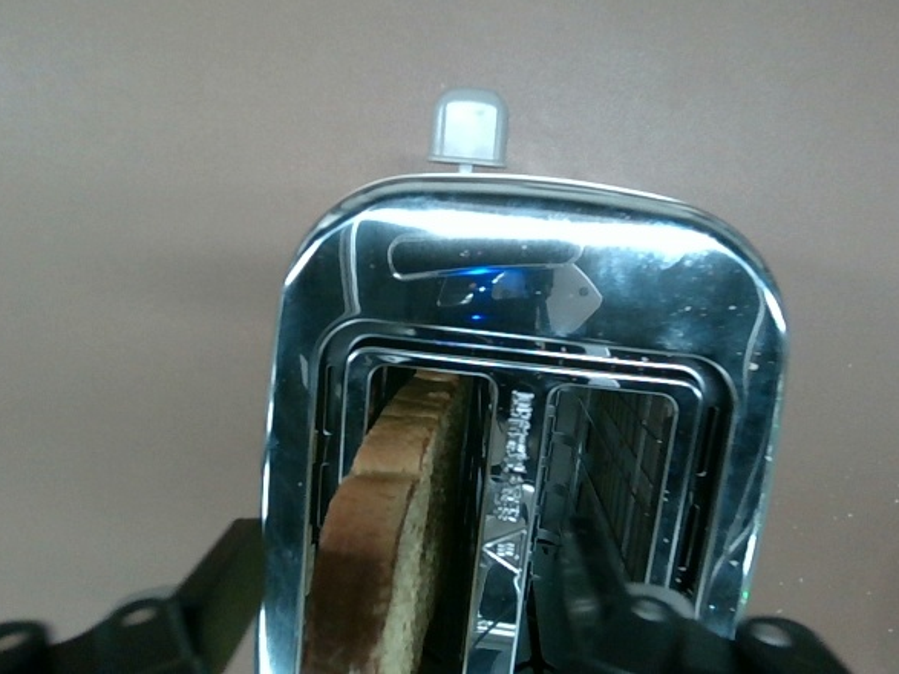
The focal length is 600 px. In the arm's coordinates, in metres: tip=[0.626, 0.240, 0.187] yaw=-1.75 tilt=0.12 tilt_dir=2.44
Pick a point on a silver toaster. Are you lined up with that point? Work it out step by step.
Silver toaster: at (611, 320)
Where the gripper would land: (415, 537)
Gap right in the picture ≈ 0.055 m
Gap up in the picture ≈ 0.058 m
Picture right, in the arm's axes = (cos(yaw), sin(yaw)) = (cos(-1.75), sin(-1.75)) = (-0.178, -0.984)
Picture up, in the arm's axes = (-sin(yaw), cos(yaw)) = (0.984, -0.178)
Move = gap right * picture right + gap up * picture up = 0.055 * (-0.178, -0.984) + 0.058 * (0.984, -0.178) = (0.047, -0.064) m
Target = tip + move = (0.626, 0.240) + (0.047, -0.064) = (0.673, 0.176) m
Length of the move = sqrt(0.047^2 + (-0.064)^2) = 0.079 m
Lined up (within 0.02 m)? 0.079 >= 0.02, so no
